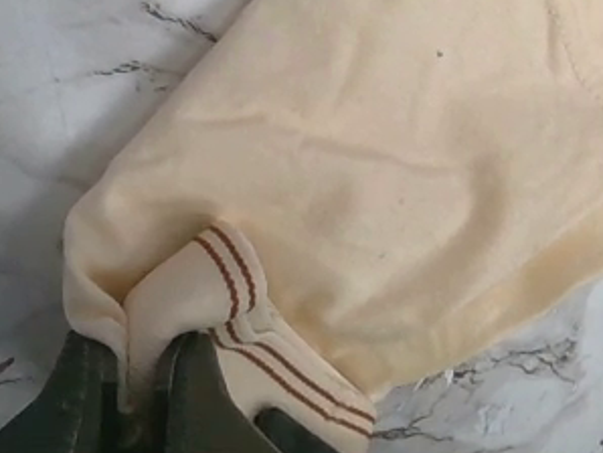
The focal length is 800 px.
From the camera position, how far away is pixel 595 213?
200mm

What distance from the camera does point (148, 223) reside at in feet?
0.47

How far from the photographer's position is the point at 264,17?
146mm

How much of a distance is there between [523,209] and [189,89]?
8.1 cm

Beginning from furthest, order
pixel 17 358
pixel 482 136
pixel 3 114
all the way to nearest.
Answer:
pixel 482 136 → pixel 17 358 → pixel 3 114

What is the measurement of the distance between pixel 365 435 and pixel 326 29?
8.8 centimetres

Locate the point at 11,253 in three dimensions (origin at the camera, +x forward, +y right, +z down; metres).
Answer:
(0.144, -0.055, 0.005)

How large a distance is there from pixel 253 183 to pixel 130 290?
3.1 centimetres

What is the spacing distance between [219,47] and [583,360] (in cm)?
16.5

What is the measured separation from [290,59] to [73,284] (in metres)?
0.06

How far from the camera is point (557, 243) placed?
198mm

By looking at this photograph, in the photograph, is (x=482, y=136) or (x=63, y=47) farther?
(x=482, y=136)

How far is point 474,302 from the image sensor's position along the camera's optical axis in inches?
7.45

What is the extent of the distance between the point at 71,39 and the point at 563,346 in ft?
0.57

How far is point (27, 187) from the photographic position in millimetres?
141

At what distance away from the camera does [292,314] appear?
164 millimetres

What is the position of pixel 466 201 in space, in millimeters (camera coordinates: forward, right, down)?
(177, 35, -5)

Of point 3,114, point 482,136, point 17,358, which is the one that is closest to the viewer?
point 3,114

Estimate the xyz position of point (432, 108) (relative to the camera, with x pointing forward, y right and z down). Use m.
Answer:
(0.166, 0.026, -0.024)

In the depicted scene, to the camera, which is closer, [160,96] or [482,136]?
[160,96]

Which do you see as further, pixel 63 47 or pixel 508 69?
pixel 508 69

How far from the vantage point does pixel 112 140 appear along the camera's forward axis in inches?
5.74

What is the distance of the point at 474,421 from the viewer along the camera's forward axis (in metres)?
0.24
